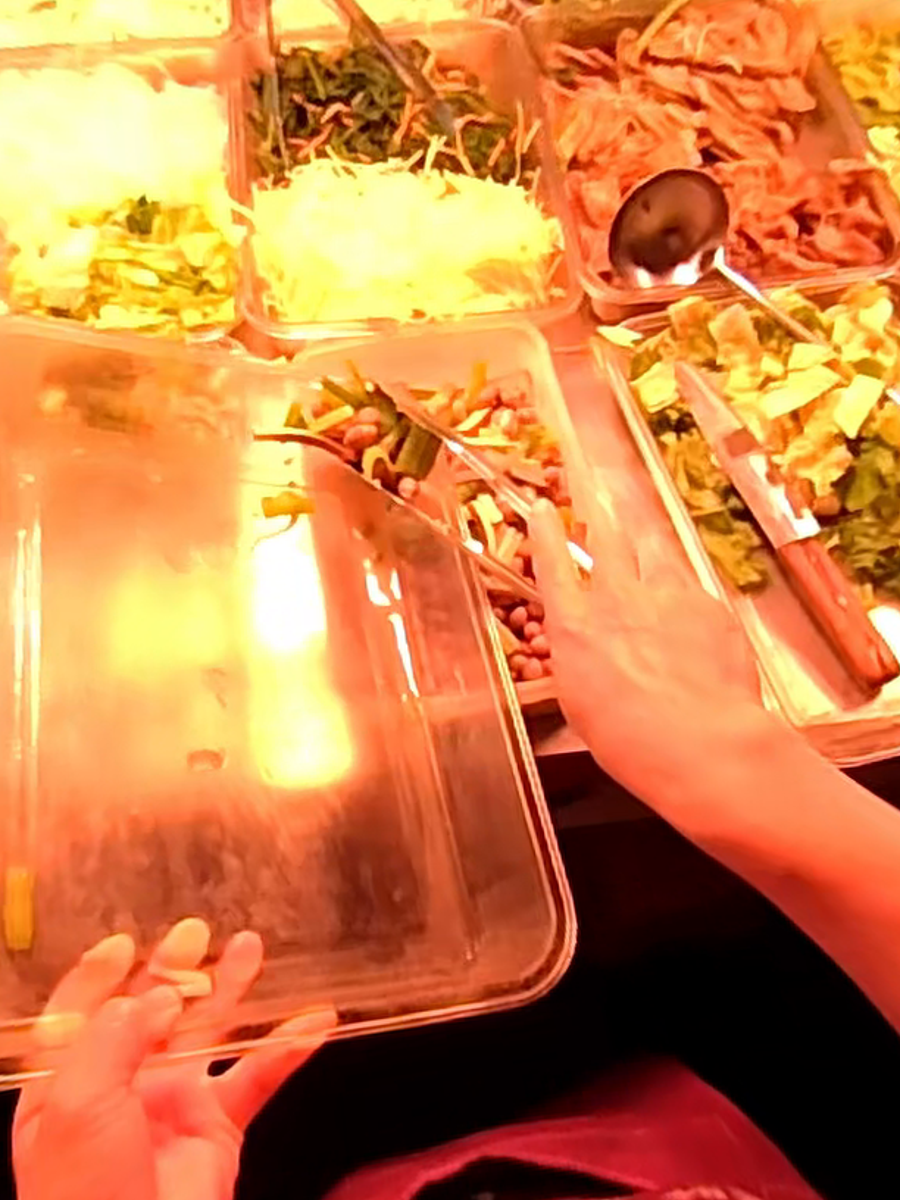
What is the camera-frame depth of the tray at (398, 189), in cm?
78.9
